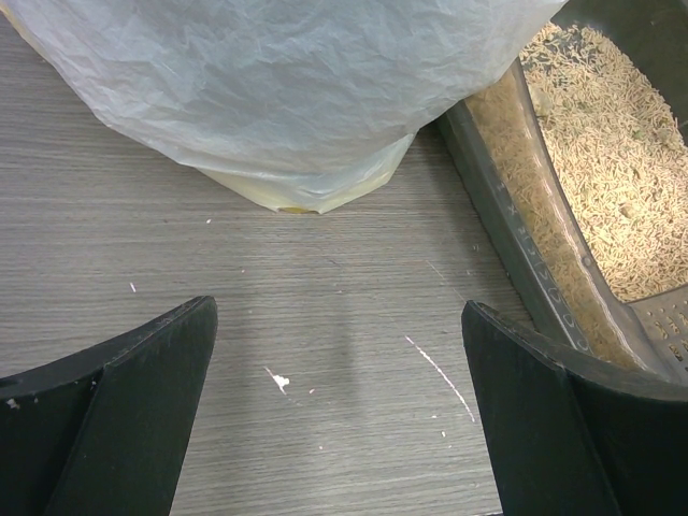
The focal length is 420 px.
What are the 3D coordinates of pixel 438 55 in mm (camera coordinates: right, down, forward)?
(34, -74, 152)

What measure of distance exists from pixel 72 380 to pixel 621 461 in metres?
0.093

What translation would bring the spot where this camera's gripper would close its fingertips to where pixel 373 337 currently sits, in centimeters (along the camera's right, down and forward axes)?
(2.3, 3.9, 15.4)

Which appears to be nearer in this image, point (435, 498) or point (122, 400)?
point (122, 400)

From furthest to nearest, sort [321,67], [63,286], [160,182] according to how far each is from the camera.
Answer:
[160,182] → [63,286] → [321,67]

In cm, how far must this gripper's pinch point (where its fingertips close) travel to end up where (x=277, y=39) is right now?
10.0

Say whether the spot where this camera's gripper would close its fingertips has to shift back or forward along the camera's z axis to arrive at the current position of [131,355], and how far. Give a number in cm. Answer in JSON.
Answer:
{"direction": "back", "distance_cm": 5.9}

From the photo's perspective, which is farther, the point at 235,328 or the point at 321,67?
the point at 235,328

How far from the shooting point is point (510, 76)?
258mm

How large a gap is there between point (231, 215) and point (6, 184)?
153mm

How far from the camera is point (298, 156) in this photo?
214 mm

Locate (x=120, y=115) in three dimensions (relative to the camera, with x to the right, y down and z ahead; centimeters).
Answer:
(-10.8, -7.0, 20.1)

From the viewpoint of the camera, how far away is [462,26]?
5.57 inches

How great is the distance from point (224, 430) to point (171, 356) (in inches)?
7.33

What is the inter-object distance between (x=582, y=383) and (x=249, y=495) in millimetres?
251

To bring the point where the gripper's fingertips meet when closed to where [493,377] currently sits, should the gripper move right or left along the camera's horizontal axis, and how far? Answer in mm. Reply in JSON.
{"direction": "right", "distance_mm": 44}

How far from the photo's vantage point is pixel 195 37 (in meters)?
0.159

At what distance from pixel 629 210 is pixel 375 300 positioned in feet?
0.768

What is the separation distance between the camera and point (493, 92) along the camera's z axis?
26.8 centimetres

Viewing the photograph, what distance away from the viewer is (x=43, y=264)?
0.279 m

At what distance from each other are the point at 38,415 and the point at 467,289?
0.297 m

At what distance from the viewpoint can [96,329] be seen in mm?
275

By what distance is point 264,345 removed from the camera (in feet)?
0.951

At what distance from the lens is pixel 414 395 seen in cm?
29.8

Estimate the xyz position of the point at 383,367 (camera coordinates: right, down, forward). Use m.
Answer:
(0.027, 0.076, 0.299)

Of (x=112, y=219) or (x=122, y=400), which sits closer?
(x=122, y=400)

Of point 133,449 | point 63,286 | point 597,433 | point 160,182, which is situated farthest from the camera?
point 160,182
